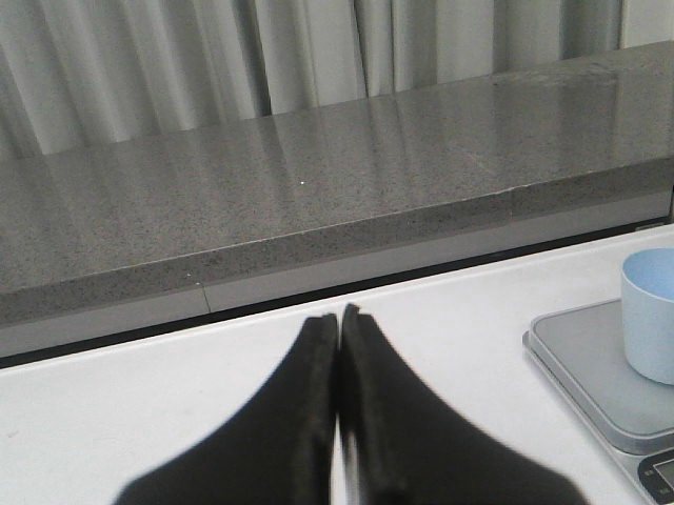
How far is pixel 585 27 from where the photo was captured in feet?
3.909

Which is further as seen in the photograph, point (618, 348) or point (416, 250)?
point (416, 250)

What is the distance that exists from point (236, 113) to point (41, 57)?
389 millimetres

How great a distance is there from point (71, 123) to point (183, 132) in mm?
231

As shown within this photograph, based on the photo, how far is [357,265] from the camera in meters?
0.614

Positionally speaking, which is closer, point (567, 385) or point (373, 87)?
point (567, 385)

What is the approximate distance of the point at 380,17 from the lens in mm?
1082

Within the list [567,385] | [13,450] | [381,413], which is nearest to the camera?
[381,413]

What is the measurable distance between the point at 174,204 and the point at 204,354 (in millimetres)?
244

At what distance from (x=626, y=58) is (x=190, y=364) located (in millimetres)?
1070

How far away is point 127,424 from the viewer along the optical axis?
0.487m

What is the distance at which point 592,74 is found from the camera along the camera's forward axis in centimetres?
102.3

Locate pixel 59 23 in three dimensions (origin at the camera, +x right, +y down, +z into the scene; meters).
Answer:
(-0.547, -0.404, 1.023)

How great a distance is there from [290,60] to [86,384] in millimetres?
799

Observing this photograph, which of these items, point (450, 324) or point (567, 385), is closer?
point (567, 385)

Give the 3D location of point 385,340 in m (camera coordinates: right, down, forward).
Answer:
(0.010, 0.023, 0.105)

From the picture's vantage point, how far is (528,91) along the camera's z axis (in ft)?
3.242

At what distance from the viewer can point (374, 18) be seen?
1082mm

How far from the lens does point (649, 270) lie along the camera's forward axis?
0.395 meters

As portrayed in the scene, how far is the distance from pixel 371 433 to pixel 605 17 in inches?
53.09

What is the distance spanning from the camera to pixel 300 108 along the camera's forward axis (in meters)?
1.173

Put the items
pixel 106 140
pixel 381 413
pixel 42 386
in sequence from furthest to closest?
1. pixel 106 140
2. pixel 42 386
3. pixel 381 413

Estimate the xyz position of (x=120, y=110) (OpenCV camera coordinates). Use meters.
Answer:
(-0.456, -0.248, 1.092)
